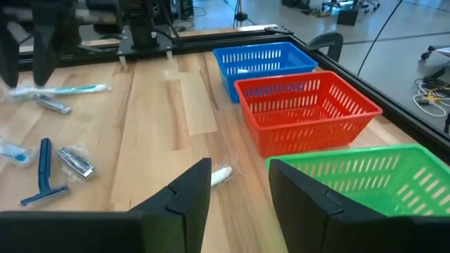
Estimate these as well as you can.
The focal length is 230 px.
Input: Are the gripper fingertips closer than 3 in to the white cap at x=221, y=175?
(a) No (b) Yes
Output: a
